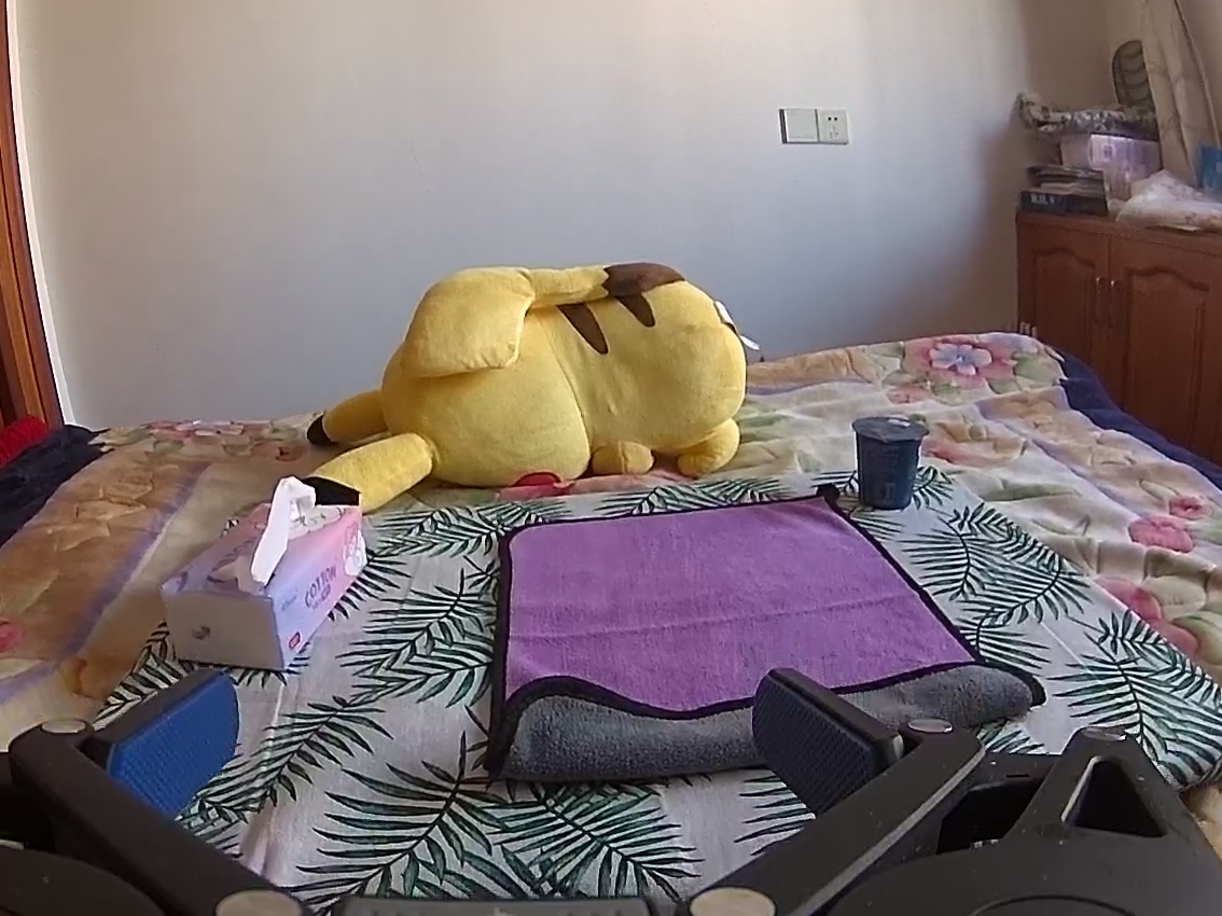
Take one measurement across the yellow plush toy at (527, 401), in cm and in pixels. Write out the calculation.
Physical size ≈ 20.8 cm
Edges: (514, 269), (535, 474)
Size in pixels = sqrt((535 - 514)^2 + (474 - 269)^2) = 206 px
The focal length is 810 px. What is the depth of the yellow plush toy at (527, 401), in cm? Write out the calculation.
Distance = focal length * physical size / size in pixels = 810 * 20.8 / 206 = 81.8 cm
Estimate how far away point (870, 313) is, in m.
1.732
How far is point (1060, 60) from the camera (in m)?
1.469
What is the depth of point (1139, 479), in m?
0.638
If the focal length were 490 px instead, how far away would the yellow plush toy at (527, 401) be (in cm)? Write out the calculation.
Distance = focal length * physical size / size in pixels = 490 * 20.8 / 206 = 49.5 cm
